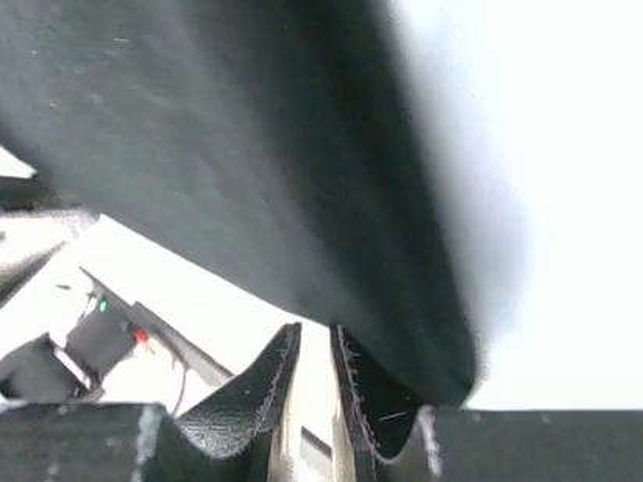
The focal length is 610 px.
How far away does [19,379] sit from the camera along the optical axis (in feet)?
1.834

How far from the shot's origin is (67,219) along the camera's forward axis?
269 mm

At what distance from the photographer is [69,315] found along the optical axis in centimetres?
64.0

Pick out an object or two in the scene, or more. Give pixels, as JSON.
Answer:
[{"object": "shirt", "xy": [203, 86]}]

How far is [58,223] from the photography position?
27.0 centimetres

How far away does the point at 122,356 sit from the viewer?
2.035 ft

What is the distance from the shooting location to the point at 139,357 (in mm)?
641

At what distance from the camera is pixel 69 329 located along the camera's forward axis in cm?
62.0
